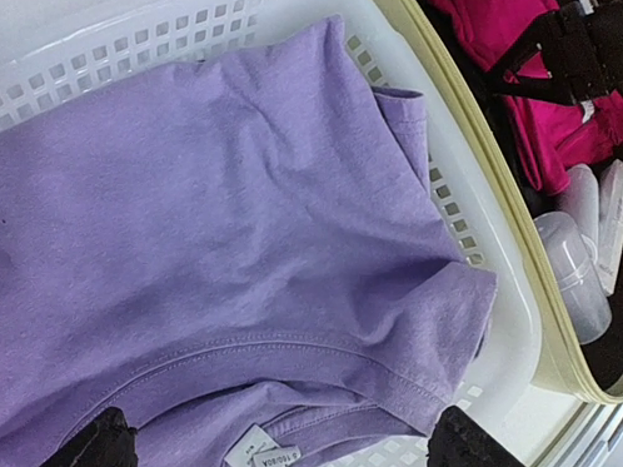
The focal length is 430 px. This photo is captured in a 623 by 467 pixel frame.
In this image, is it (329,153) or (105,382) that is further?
(329,153)

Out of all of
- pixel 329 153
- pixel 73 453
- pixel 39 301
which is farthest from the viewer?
pixel 329 153

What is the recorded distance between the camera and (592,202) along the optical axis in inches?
12.75

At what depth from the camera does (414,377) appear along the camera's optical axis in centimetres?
19.1

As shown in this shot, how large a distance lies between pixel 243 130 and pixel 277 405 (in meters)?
0.135

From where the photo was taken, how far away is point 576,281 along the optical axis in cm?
25.8

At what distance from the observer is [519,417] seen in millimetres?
339

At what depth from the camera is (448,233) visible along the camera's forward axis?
0.222 meters

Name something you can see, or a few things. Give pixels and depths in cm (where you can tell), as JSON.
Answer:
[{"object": "white mesh basket", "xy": [502, 271]}, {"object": "purple shirt", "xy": [187, 209], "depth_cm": 19.3}]

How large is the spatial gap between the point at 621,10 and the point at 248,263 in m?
0.289

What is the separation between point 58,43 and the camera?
0.464 feet

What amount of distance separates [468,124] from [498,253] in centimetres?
7.0

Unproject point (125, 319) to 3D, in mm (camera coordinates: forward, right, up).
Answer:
(178, -83, -40)

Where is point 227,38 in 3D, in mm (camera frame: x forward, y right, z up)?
(207, -44, 103)

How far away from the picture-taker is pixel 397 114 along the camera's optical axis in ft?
0.665

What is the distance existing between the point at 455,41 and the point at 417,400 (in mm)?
300

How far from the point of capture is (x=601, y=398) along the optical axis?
22.0cm

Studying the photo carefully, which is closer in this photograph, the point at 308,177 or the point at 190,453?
the point at 190,453
